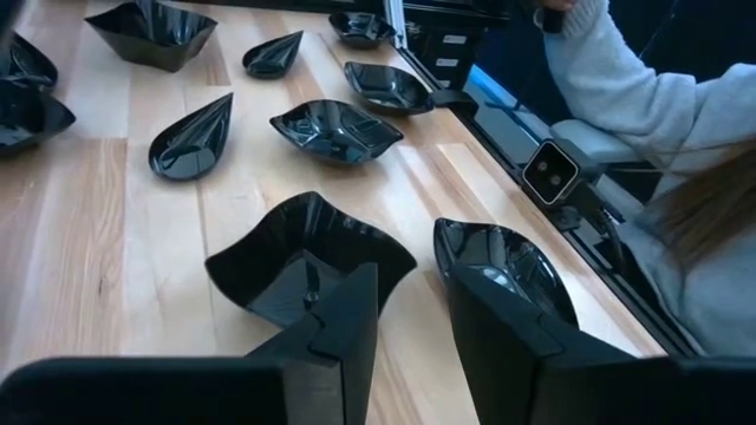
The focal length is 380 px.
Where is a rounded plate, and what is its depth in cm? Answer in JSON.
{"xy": [521, 266], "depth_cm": 25.3}
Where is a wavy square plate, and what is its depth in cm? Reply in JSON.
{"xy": [284, 255], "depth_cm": 23.1}
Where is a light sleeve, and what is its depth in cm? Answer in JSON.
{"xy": [613, 71], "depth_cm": 52.4}
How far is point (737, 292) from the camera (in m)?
0.48
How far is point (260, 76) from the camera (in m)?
0.39
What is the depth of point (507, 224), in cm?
31.3
